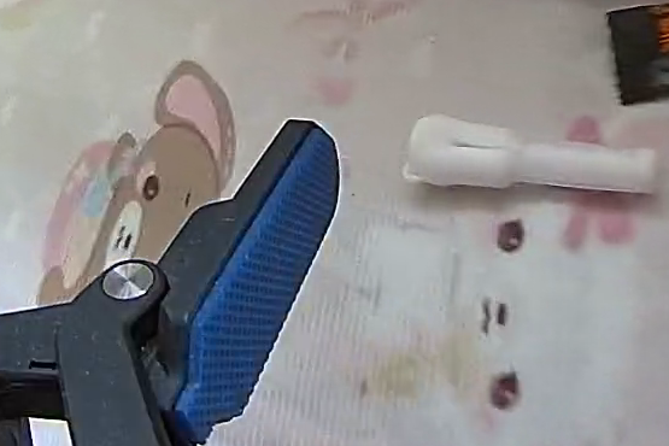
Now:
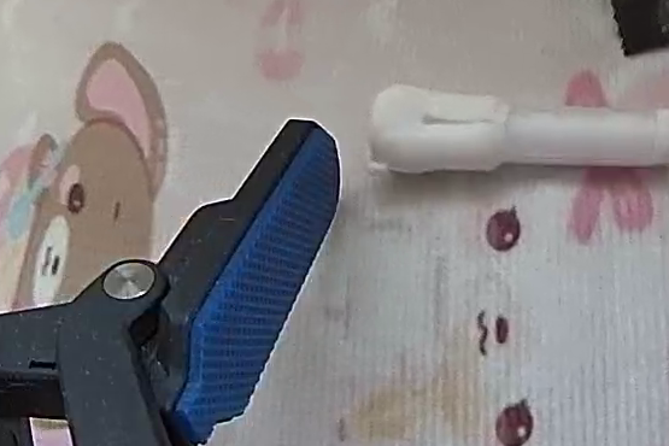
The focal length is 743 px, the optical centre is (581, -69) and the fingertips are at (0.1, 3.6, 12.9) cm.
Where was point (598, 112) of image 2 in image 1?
[593, 147]
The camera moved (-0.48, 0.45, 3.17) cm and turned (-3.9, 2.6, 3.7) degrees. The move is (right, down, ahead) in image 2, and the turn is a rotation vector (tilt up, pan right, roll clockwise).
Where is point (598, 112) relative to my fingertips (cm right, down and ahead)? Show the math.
Same point in image 1: (593, 147)
Lens distortion: small
Without the rotation = (593, 147) rotated by (3.9, -2.6, -3.7) degrees = (571, 93)
Shift in x = 571 − 598 = -27 px
Pixels from centre = 571 − 581 = -10 px
Depth = (focal length × move right − pixels from centre × move ahead) ÷ shift = (743 × (-0.48) − (-10) × 3.17) ÷ (-27) = (-356.64 − (-31.7)) ÷ (-27) = -324.94 ÷ (-27) = 12.0 cm
Right of the camera = (x − centre x) × depth ÷ focal length = (598 − 581) × 12.0 ÷ 743 = 0.3 cm
Down from the camera = (y − centre y) × depth ÷ focal length = (112 − (-69)) × 12.0 ÷ 743 = 2.9 cm
From the fingertips = (right, down, depth) − fingertips = (0.3, 2.9, 12.0) − (0.1, 3.6, 12.9) = (0.2, -0.7, -0.9) cm
Between the fingers? yes
